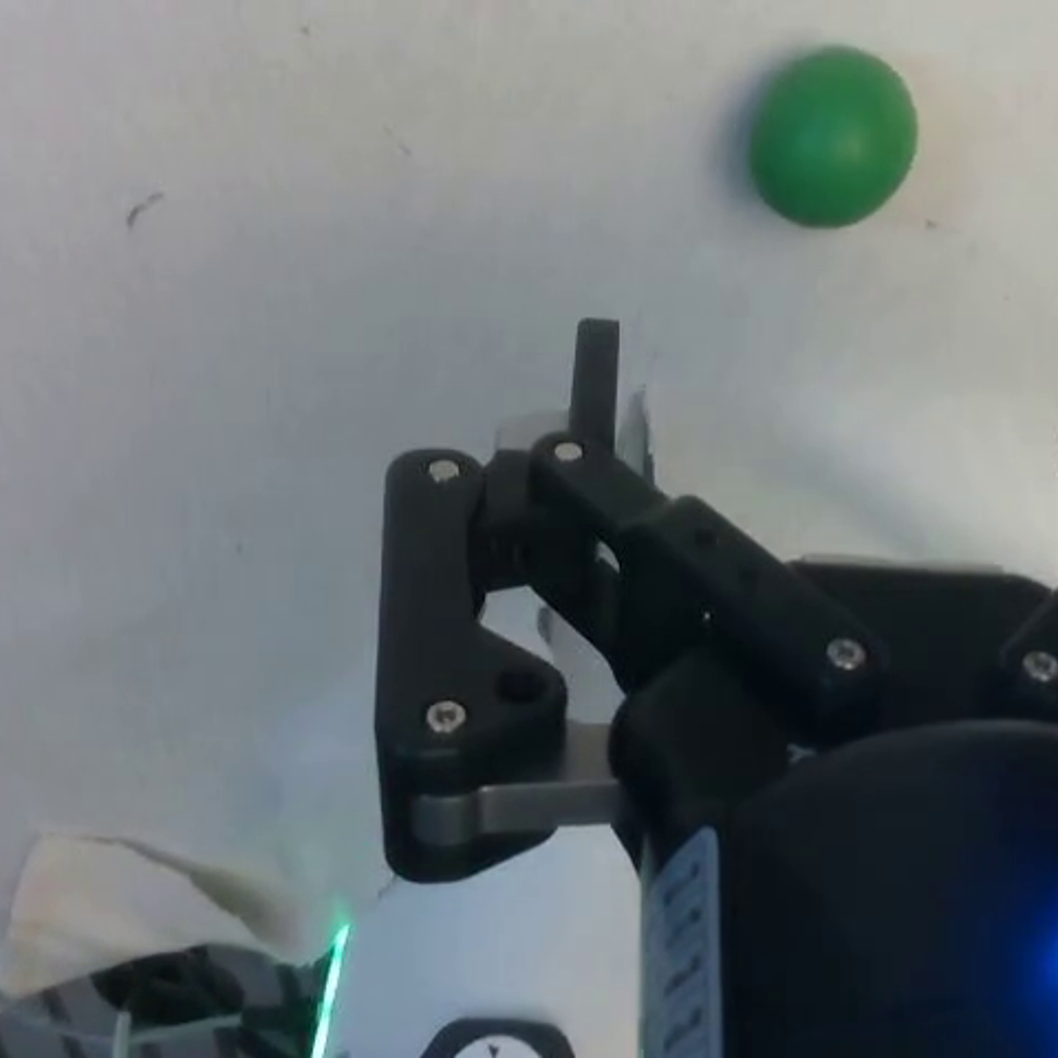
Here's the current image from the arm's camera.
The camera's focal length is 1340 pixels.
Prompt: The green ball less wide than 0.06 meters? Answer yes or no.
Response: yes

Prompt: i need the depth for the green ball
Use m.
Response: 0.324

